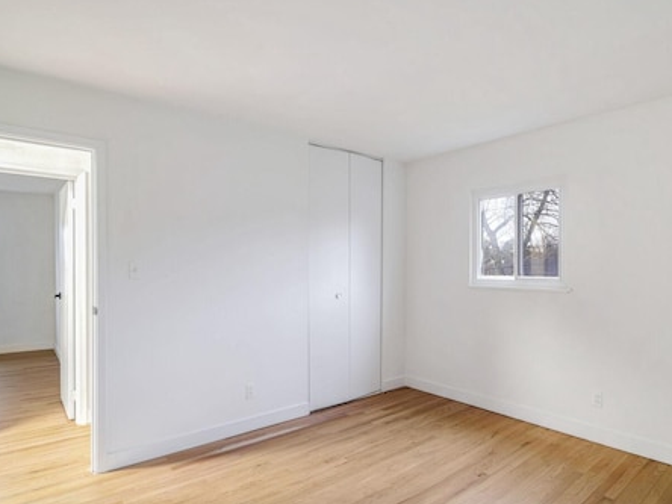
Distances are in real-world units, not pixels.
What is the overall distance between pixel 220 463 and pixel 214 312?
3.56ft

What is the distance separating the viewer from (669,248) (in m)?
2.74

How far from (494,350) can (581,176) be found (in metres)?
1.71

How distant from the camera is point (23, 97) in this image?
275 centimetres

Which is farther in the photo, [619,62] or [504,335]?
[504,335]

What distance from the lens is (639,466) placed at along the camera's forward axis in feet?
8.82

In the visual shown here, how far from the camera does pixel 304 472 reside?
9.20 feet

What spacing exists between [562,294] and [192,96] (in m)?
3.19

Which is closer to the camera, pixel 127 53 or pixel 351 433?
pixel 127 53

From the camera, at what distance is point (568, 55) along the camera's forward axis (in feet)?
7.43

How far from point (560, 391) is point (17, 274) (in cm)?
786

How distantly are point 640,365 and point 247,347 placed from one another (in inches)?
118

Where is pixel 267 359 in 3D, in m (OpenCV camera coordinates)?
(-0.57, 0.92, 3.69)

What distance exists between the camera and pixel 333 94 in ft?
9.62

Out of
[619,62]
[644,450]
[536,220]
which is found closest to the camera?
[619,62]

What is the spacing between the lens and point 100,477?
112 inches

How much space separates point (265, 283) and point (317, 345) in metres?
0.85

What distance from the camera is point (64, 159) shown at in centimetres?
357

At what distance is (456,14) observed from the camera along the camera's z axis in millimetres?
1945

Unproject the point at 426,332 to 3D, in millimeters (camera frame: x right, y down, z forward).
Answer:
(995, 872, 4543)

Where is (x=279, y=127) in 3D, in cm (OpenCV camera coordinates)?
(-47, -106, 370)

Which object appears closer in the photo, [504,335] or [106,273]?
[106,273]

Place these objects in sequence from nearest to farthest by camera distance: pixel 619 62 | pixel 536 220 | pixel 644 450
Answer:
pixel 619 62 → pixel 644 450 → pixel 536 220
